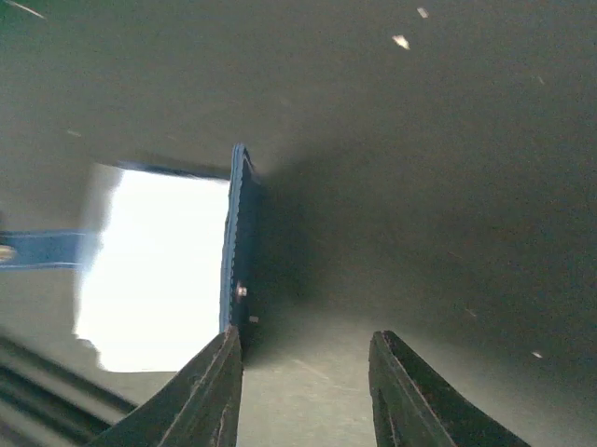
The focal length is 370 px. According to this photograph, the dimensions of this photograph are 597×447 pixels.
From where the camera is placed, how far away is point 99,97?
0.240 metres

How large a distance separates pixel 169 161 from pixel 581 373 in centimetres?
23.1

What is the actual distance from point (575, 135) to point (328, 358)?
154 millimetres

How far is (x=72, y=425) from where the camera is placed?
219 mm

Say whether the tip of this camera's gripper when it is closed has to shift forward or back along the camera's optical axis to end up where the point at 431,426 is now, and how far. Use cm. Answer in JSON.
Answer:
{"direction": "back", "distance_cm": 4.1}

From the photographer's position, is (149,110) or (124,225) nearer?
(124,225)

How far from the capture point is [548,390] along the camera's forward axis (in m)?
0.155

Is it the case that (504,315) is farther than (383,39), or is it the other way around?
(383,39)

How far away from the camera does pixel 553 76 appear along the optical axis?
0.166 m

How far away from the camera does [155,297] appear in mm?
195

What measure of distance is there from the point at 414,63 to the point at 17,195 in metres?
0.271

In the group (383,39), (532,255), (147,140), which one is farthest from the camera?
(147,140)

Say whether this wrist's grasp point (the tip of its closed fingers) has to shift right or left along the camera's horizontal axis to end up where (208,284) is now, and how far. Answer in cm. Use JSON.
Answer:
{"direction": "left", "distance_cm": 4.8}

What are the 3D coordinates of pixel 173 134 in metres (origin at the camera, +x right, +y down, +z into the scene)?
(-0.073, -0.055, 0.221)

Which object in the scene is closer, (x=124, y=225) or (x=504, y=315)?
(x=504, y=315)

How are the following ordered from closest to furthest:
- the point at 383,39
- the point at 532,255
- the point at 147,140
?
the point at 532,255, the point at 383,39, the point at 147,140

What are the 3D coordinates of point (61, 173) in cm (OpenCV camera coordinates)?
(-15.7, -3.4, 24.3)

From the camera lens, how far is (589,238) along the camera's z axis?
0.512 feet

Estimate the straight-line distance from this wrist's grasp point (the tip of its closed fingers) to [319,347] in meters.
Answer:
0.093

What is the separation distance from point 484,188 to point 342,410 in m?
0.126

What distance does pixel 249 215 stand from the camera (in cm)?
19.3

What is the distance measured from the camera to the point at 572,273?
0.157 m

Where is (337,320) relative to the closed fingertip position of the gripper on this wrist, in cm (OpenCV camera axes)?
(1.8, 1.5, 8.7)

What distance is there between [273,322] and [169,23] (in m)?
0.197

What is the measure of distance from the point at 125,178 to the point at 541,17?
0.233 meters

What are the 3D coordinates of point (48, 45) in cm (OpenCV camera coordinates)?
(-17.6, -12.9, 25.9)

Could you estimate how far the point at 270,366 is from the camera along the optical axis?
0.622ft
